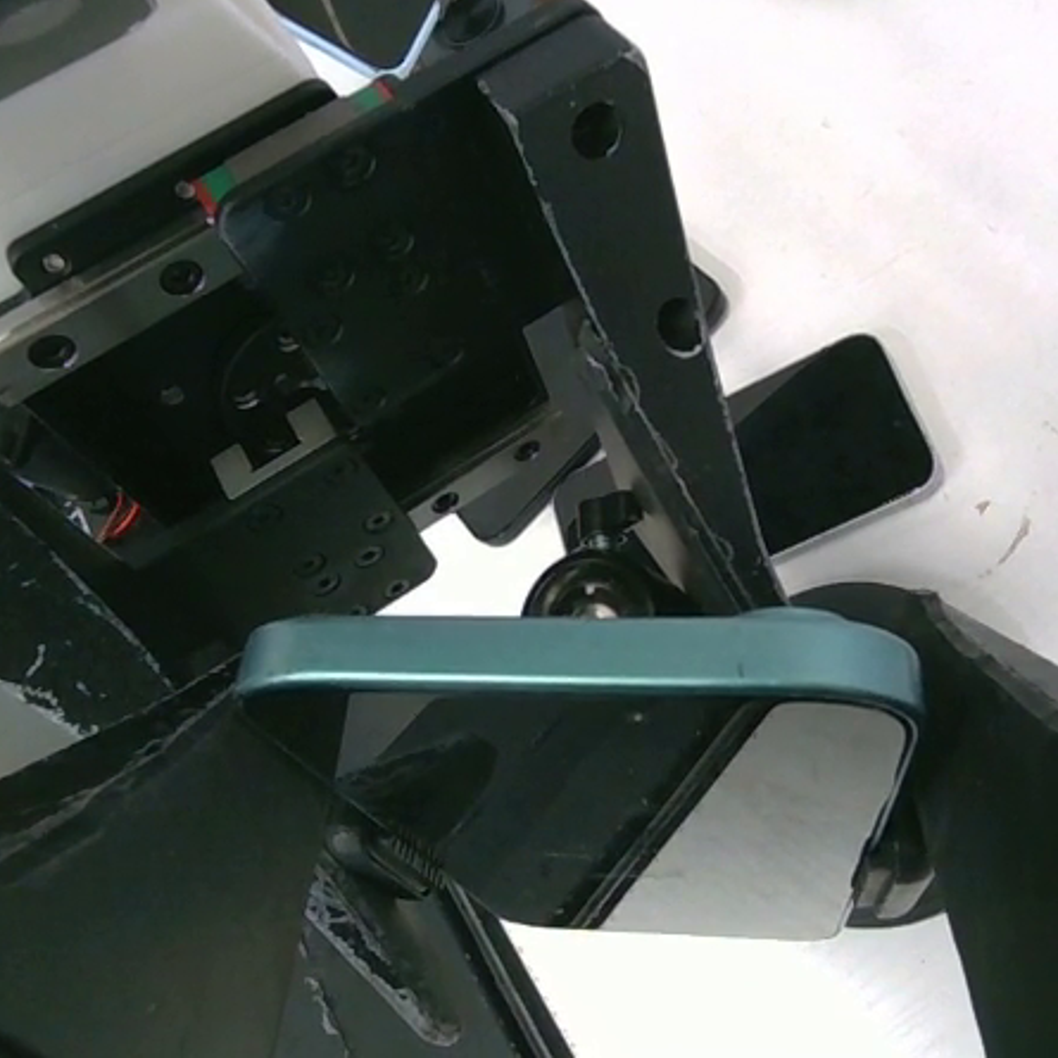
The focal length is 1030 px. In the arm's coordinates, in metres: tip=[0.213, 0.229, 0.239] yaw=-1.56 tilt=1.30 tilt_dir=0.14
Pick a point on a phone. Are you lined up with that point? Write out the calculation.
Phone: pixel (569, 659)
Where the gripper would land if it went straight down: (908, 790)
Error right in the picture ≈ 0.010 m, after correcting for the viewing angle (in raw pixels, the point is left of the landing spot)
Error up in the picture ≈ -0.014 m, after correcting for the viewing angle (in raw pixels, the point is above the landing spot)
Picture right, in the arm's axes = (cos(yaw), sin(yaw)) = (cos(-1.56), sin(-1.56)) = (0.011, -1.000)
Picture up, in the arm's axes = (-sin(yaw), cos(yaw)) = (1.000, 0.011)
Move = error right × picture right + error up × picture up = 0.010 × (0.011, -1.000) + (-0.014) × (1.000, 0.011) = (-0.014, -0.010) m
New position = tip + move = (0.213, 0.229) + (-0.014, -0.010) = (0.199, 0.219) m
Length of the move = √((-0.014)² + (-0.010)²) = 0.017 m
Lined up (within 0.02 m)? 0.017 < 0.02, so yes
